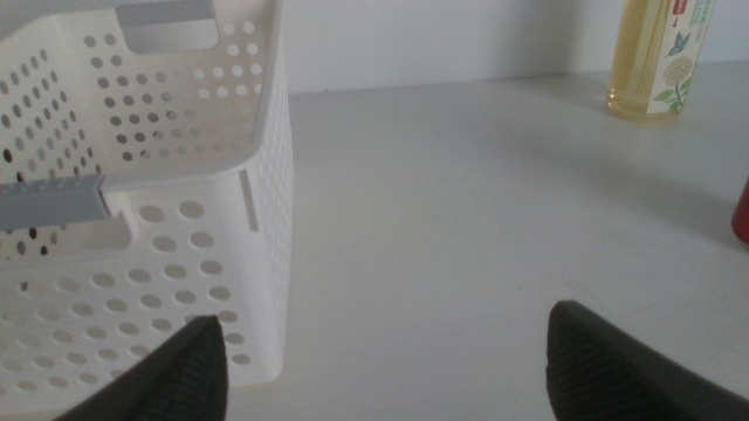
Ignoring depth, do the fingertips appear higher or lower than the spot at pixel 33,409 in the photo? higher
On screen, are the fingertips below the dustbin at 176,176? yes
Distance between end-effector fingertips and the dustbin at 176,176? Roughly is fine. approx 12 centimetres
